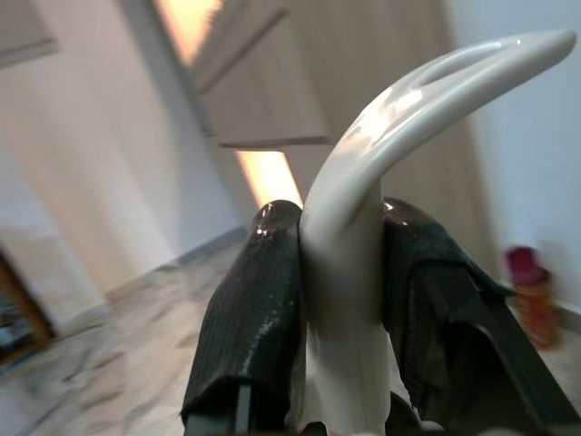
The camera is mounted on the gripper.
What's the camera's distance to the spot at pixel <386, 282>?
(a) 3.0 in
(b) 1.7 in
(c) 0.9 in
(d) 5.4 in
a
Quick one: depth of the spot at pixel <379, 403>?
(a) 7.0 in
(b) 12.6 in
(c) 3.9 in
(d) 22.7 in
c
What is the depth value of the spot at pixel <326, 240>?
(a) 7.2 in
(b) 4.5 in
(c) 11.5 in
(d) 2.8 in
d
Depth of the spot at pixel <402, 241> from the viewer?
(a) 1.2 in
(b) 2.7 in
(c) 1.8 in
b
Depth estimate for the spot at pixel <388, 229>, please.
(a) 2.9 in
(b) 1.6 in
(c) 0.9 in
a
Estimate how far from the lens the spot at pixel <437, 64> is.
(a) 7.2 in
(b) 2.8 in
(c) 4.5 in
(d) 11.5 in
b
